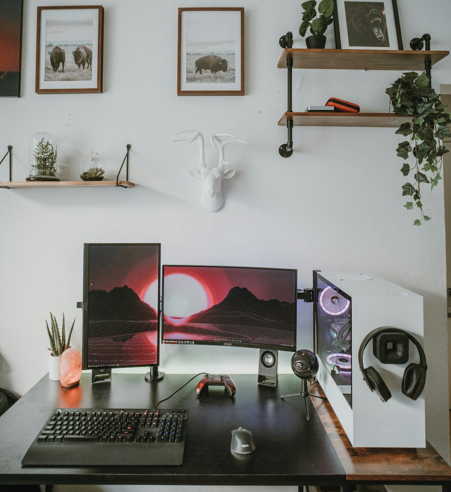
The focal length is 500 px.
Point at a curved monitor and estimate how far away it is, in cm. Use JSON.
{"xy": [230, 306], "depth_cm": 196.9}
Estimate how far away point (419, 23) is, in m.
2.114
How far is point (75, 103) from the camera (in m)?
2.154
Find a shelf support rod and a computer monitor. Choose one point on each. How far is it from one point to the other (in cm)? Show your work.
Shelf support rod: at (288, 145), depth ~ 206.4 cm
Computer monitor: at (121, 307), depth ~ 195.9 cm
Gap in the image plane ~ 94.6 cm
Depth gap = 206.4 - 195.9 = 10.5 cm
Straight-line distance = sqrt(gap in the image plane**2 + depth gap**2) = sqrt(94.6**2 + 10.5**2) = 95.2 cm
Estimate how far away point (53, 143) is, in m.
2.122
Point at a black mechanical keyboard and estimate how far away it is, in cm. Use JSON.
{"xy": [110, 438], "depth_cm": 157.4}
